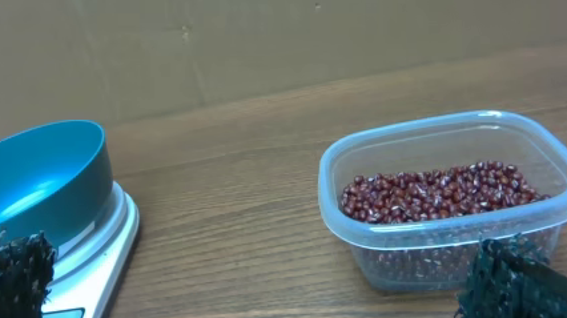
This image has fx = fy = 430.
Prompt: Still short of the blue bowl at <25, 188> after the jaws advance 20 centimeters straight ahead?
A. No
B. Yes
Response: B.

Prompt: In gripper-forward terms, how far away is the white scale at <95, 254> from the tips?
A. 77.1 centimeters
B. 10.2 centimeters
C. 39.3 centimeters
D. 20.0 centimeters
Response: D.

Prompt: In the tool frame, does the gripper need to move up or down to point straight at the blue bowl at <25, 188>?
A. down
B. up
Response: A.

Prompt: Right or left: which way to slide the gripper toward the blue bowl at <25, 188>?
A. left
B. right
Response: A.

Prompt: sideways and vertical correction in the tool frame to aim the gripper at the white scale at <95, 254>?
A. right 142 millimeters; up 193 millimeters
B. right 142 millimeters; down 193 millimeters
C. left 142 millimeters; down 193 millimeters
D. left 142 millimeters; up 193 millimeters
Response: C.

